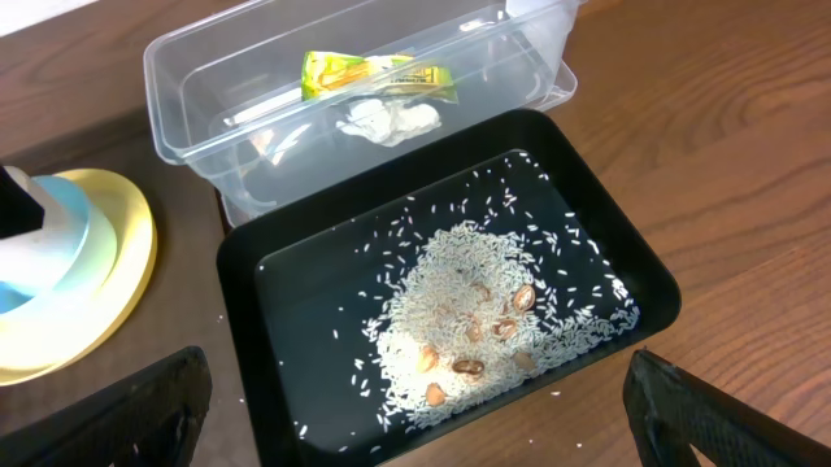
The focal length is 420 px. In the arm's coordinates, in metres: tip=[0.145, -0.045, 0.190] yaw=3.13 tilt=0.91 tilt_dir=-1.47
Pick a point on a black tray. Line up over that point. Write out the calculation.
Black tray: at (304, 240)
Going straight down, the gripper lands at: (453, 424)
Offset right in the image ≈ -0.116 m
Offset up in the image ≈ 0.135 m
Image right, in the arm's axes = (cos(yaw), sin(yaw)) = (cos(3.13), sin(3.13)) = (-1.000, 0.012)
Image up, in the arm's axes = (-sin(yaw), cos(yaw)) = (-0.012, -1.000)
Move = offset right × image right + offset up × image up = -0.116 × (-1.000, 0.012) + 0.135 × (-0.012, -1.000) = (0.114, -0.136) m
New position = tip + move = (0.145, -0.045) + (0.114, -0.136) = (0.259, -0.181) m
Distance to move = √(0.114² + (-0.136)²) = 0.177 m
Already lined up (within 0.02 m)? 0.177 ≥ 0.02, so no
